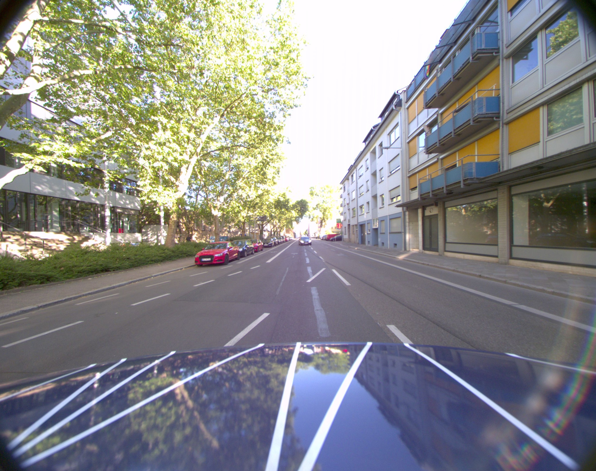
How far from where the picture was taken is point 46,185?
17.6 meters

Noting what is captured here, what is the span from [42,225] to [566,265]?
3349cm

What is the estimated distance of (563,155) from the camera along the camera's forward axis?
6.99 metres

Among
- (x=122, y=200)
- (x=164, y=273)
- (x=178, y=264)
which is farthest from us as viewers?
(x=122, y=200)

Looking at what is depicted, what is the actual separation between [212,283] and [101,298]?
324 cm

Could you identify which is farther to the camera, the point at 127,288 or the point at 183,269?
the point at 183,269

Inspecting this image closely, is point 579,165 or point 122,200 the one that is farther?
point 122,200

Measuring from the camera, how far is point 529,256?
26.6 ft

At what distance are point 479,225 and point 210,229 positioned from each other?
55.0 m

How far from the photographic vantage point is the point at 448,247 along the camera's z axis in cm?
1257

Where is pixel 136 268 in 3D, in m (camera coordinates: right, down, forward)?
(-8.54, 1.63, 10.97)

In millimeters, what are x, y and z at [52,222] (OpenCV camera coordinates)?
(-19166, -1161, 16234)

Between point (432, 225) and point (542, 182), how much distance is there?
666 cm

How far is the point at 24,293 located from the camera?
6479 mm

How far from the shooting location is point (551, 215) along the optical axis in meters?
12.7

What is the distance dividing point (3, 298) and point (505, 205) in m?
17.8

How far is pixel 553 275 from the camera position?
23.8 feet

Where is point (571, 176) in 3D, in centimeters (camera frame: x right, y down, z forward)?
(876, -198, 674)

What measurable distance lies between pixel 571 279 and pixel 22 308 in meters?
16.0

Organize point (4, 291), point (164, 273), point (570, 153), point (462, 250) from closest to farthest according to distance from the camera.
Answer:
point (4, 291) < point (570, 153) < point (164, 273) < point (462, 250)

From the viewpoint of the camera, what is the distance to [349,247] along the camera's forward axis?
94.4 feet

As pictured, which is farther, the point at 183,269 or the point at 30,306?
the point at 183,269

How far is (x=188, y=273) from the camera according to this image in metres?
10.8
